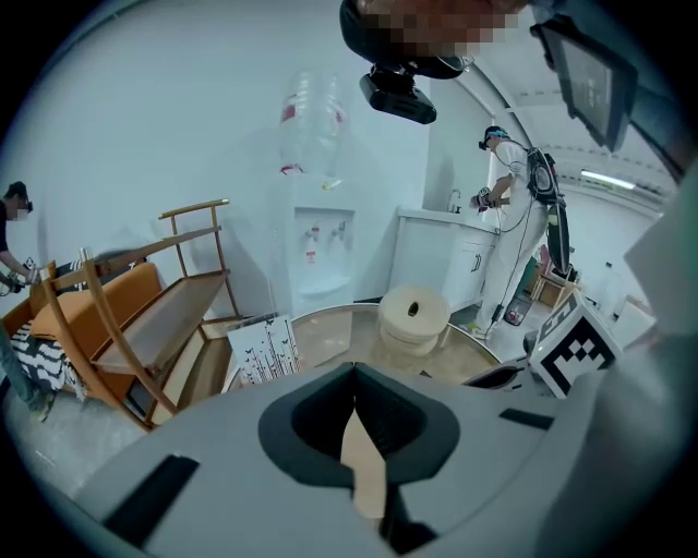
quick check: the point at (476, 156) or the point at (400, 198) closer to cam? The point at (400, 198).
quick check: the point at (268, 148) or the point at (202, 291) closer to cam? The point at (202, 291).
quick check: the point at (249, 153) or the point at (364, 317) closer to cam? The point at (364, 317).
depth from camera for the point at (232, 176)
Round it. 0.65 m.
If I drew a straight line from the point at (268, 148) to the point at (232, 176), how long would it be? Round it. 0.23 m.
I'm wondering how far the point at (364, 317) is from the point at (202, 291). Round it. 0.65 m.
